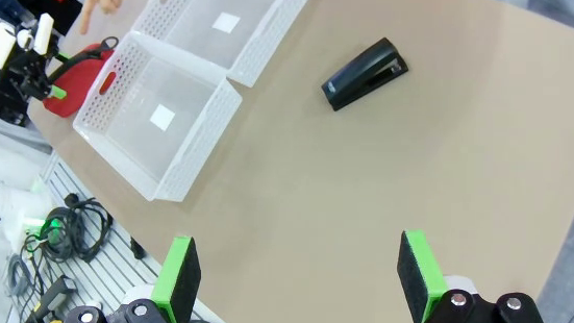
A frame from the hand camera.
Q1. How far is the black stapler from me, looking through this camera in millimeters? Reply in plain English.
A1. It's roughly 474 mm from the lens.

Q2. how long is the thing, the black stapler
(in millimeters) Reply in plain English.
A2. 110 mm end to end.

